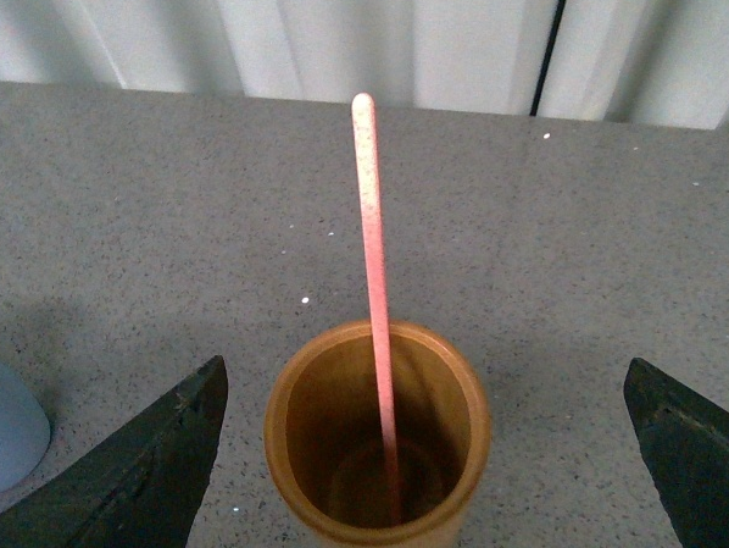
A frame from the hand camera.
Input: Should a centred tool travel towards or away from the right side of the frame to grab the blue cup?
Output: away from
Input: If someone crossed the blue cup over to the gripper's opposite side, would it move left or right as seen by the camera?
Output: right
